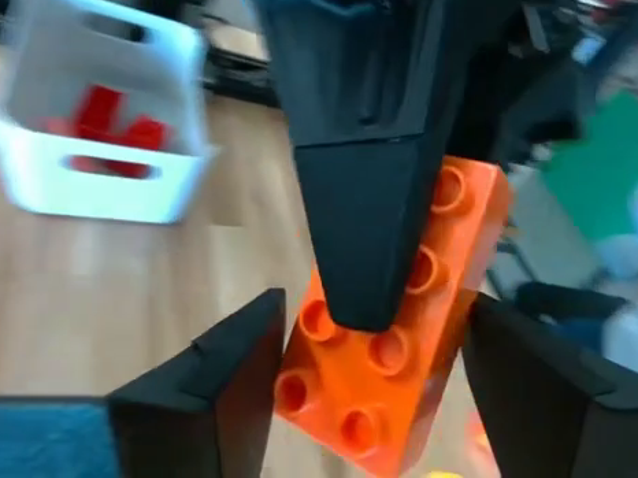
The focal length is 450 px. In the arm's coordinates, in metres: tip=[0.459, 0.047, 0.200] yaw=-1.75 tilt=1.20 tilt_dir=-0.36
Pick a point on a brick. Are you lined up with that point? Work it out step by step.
Brick: pixel (390, 356)
Spot straight below the gripper: (376, 313)
Error right in the picture: about -0.004 m
Error up in the picture: about -0.019 m
Picture right, in the arm's axes = (cos(yaw), sin(yaw)) = (cos(-1.75), sin(-1.75)) = (-0.178, -0.984)
Picture up, in the arm's axes = (-sin(yaw), cos(yaw)) = (0.984, -0.178)
Move = error right * picture right + error up * picture up = -0.004 * (-0.178, -0.984) + (-0.019) * (0.984, -0.178) = (-0.018, 0.007) m
Target = tip + move = (0.459, 0.047) + (-0.018, 0.007) = (0.441, 0.054) m
Distance to move = sqrt((-0.018)^2 + 0.007^2) = 0.019 m
Lined up (within 0.02 m)? 0.019 < 0.02, so yes
